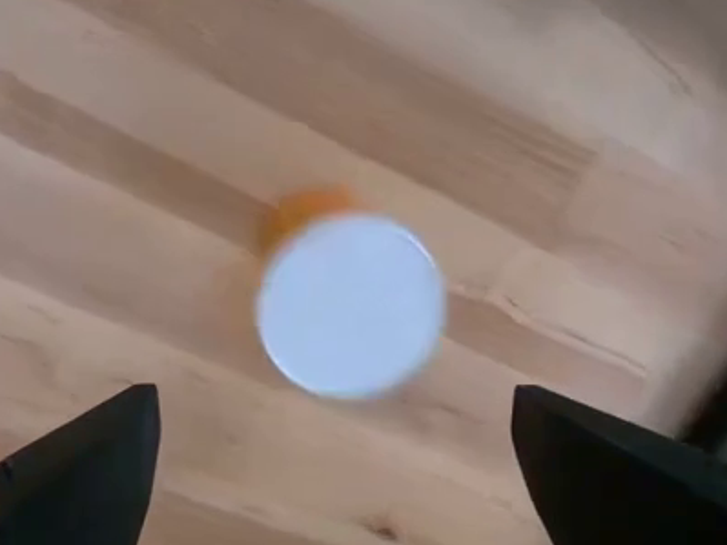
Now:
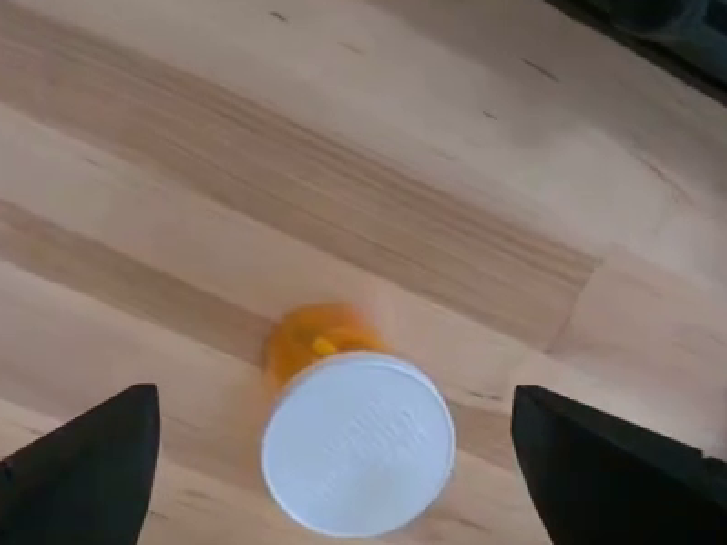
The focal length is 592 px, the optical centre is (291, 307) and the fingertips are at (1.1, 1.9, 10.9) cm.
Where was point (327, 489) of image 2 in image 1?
[320, 343]
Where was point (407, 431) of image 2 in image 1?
[397, 293]
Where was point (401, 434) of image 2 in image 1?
[392, 297]
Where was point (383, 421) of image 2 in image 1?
[372, 280]
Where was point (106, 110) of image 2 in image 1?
out of view
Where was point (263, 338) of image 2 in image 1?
[258, 222]
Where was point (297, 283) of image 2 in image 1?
[294, 166]
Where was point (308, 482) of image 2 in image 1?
[305, 340]
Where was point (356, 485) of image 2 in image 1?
[344, 338]
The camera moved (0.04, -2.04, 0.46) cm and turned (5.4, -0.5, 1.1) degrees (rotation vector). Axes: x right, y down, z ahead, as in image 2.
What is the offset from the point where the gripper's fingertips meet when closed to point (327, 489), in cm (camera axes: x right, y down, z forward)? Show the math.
Same point in image 1: (320, 343)
Lens distortion: small
Without the rotation = (320, 343) rotated by (-5.4, 0.5, -1.1) degrees = (327, 399)
Shift in y = 399 − 489 = -90 px
Pixels from centre = 399 − 307 = 92 px
Depth = (focal length × move down − pixels from centre × move ahead) ÷ shift = (592 × (-2.04) − 92 × 0.46) ÷ (-90) = (-1207.68 − 42.32) ÷ (-90) = -1250 ÷ (-90) = 13.9 cm
Right of the camera = (x − centre x) × depth ÷ focal length = (327 − 291) × 13.9 ÷ 592 = 0.8 cm
Down from the camera = (y − centre y) × depth ÷ focal length = (489 − 307) × 13.9 ÷ 592 = 4.3 cm
Offset = (right, down, depth) − fingertips = (0.8, 4.3, 13.9) − (1.1, 1.9, 10.9) = (-0.3, 2.4, 3.0) cm
Between the fingers? no
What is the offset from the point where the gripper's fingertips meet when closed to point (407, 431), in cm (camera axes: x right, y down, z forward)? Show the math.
Same point in image 1: (397, 293)
Lens distortion: small
Without the rotation = (397, 293) rotated by (-5.4, 0.5, -1.1) degrees = (403, 347)
Shift in y = 347 − 431 = -84 px
Pixels from centre = 347 − 307 = 40 px
Depth = (focal length × move down − pixels from centre × move ahead) ÷ shift = (592 × (-2.04) − 40 × 0.46) ÷ (-84) = (-1207.68 − 18.4) ÷ (-84) = -1226.08 ÷ (-84) = 14.6 cm
Right of the camera = (x − centre x) × depth ÷ focal length = (407 − 291) × 14.6 ÷ 592 = 2.9 cm
Down from the camera = (y − centre y) × depth ÷ focal length = (431 − 307) × 14.6 ÷ 592 = 3.1 cm
Offset = (right, down, depth) − fingertips = (2.9, 3.1, 14.6) − (1.1, 1.9, 10.9) = (1.8, 1.2, 3.7) cm
Between the fingers? no
